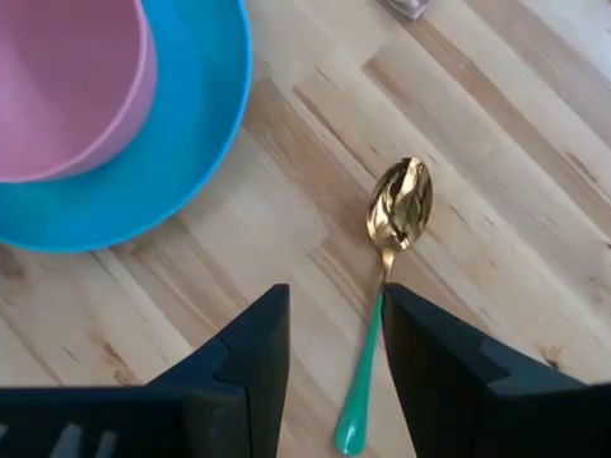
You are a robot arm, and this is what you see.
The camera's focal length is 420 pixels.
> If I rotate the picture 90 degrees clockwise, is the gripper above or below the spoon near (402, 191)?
above
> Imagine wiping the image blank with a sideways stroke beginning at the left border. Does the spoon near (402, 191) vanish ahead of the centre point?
no
